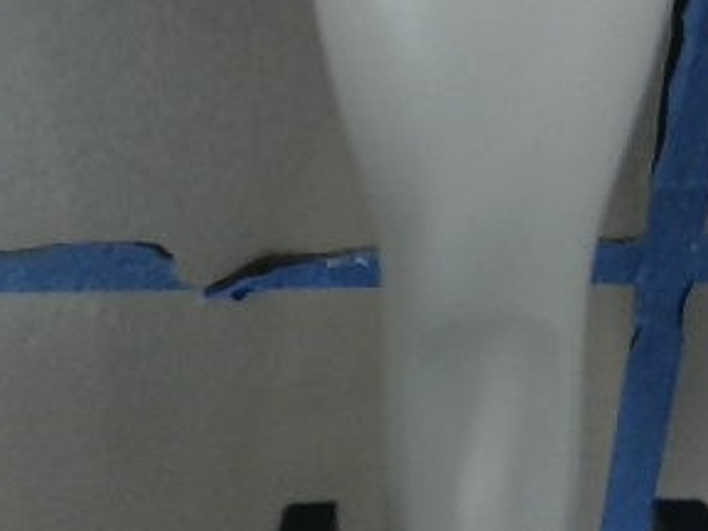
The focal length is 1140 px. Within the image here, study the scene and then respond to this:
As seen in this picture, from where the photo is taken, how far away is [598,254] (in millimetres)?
191

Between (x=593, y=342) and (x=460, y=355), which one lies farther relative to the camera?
(x=593, y=342)

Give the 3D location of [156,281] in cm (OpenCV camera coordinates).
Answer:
(-3.3, 0.2, 19.5)

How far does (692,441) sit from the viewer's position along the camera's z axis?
8.59 inches

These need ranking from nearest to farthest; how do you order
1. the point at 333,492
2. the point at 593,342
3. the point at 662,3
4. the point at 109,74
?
the point at 662,3 < the point at 109,74 < the point at 593,342 < the point at 333,492

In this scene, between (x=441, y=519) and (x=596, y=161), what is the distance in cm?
4.7

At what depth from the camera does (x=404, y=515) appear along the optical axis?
0.15 m

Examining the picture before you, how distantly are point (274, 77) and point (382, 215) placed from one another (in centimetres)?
4.5

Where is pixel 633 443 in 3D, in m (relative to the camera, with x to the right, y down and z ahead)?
(0.053, 0.034, 0.218)

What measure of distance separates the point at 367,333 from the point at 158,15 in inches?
2.67

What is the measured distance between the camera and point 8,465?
0.22m

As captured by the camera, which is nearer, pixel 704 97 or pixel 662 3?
pixel 662 3

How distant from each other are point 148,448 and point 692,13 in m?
0.12

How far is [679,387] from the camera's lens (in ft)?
0.69

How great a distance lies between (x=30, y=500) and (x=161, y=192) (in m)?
0.08

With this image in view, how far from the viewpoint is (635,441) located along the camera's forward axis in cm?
21.8

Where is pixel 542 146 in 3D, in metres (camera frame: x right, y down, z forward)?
(0.021, -0.013, 0.125)

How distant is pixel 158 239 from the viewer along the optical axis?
190 millimetres

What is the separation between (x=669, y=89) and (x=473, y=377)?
65 mm

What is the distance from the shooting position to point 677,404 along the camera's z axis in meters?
0.21

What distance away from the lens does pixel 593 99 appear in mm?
125

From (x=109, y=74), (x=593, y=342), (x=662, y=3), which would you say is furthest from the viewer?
(x=593, y=342)

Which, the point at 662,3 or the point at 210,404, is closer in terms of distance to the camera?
the point at 662,3
